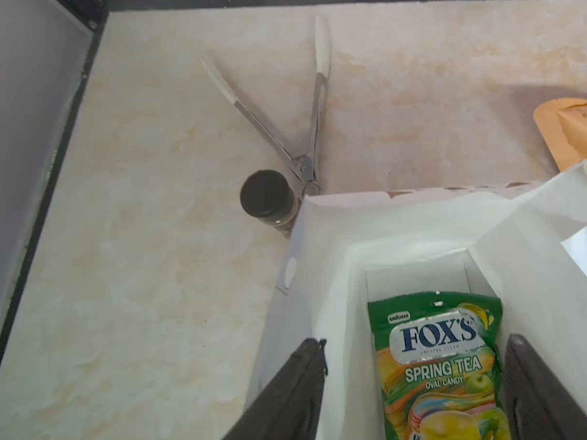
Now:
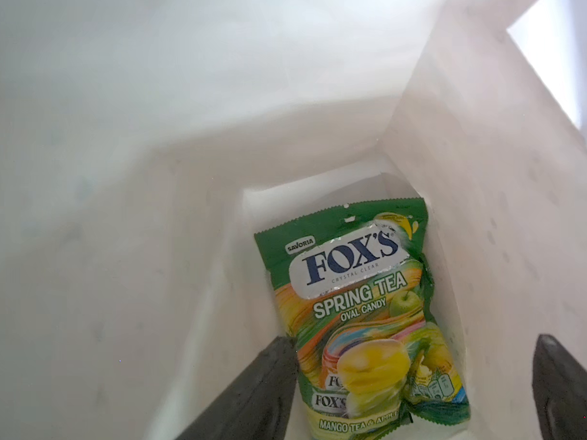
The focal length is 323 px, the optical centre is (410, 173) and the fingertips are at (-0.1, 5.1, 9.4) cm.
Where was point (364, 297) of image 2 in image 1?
[445, 372]
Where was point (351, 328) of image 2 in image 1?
[433, 396]
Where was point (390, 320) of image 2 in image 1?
[466, 396]
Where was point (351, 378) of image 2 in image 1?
out of view
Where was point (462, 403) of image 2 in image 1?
out of view
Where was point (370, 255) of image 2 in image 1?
[452, 336]
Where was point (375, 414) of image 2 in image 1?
out of view
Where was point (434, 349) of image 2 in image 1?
[501, 433]
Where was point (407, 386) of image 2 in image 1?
out of view
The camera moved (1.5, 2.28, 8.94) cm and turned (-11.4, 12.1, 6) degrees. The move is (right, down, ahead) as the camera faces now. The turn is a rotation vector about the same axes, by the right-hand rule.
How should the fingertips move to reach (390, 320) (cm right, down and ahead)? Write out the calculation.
Same point in image 1: (466, 396)
Lens distortion: small, but non-square pixels can throw off triangulation
Depth ~ 23.6 cm
Right of the camera ~ -1.4 cm
Down from the camera ~ 10.0 cm
Offset = (right, down, depth) - fingertips = (-1.4, 10.0, 23.6) - (-0.1, 5.1, 9.4) = (-1.3, 4.9, 14.2) cm
Is that point where the fingertips would close? no
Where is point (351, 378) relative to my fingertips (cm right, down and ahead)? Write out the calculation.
Same point in image 1: out of view, so can't triangulate
Depth ~ 22.6 cm
Right of the camera ~ -4.1 cm
Down from the camera ~ 13.5 cm
Offset = (right, down, depth) - fingertips = (-4.1, 13.5, 22.6) - (-0.1, 5.1, 9.4) = (-4.0, 8.4, 13.2) cm
Is that point where the fingertips would close? no
